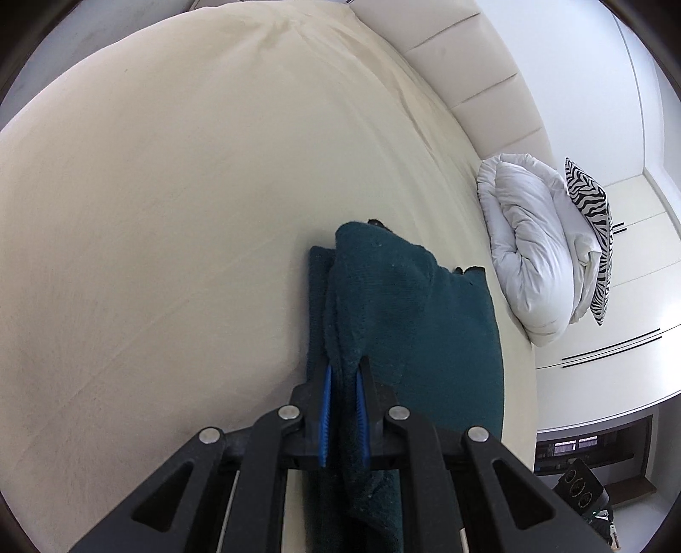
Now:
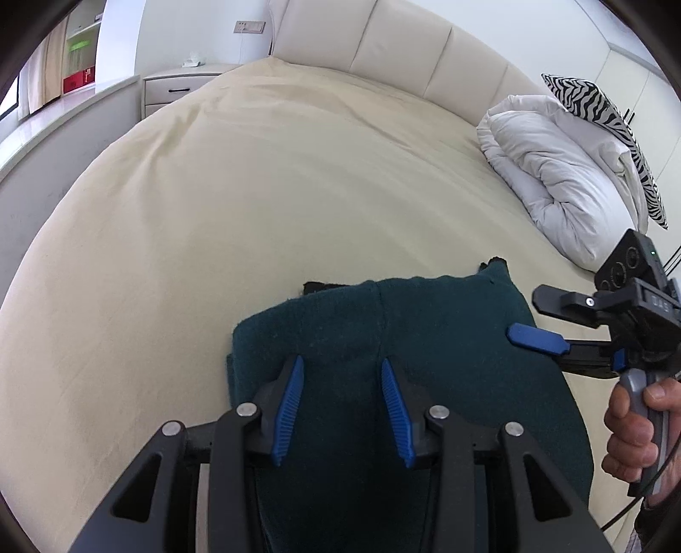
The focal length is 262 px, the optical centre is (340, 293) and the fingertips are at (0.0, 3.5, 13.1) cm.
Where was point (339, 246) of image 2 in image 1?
[387, 208]
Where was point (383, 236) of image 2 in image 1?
[411, 216]
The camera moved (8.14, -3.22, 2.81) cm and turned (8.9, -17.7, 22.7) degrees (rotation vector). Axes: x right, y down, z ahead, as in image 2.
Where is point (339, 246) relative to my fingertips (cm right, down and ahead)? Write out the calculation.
Same point in image 1: (387, 208)
Lens distortion: small
Without the rotation = (387, 208) rotated by (-8.9, 17.7, -22.7) degrees = (440, 217)
Disparity in x = 440 − 339 = 101 px
Pixels from centre = 440 − 340 = 100 px
Depth = (focal length × move right − pixels from centre × move ahead) ÷ disparity = (262 × 8.14 − 100 × 2.81) ÷ 101 = (2132.68 − 281) ÷ 101 = 1851.68 ÷ 101 = 18.3 cm
Right of the camera = (x − centre x) × depth ÷ focal length = (339 − 340) × 18.3 ÷ 262 = -0.1 cm
Down from the camera = (y − centre y) × depth ÷ focal length = (246 − 293) × 18.3 ÷ 262 = -3.3 cm
From the fingertips = (right, down, depth) − fingertips = (-0.1, -3.3, 18.3) − (0.0, 3.5, 13.1) = (-0.1, -6.8, 5.2) cm
Is that point where the fingertips would close? no
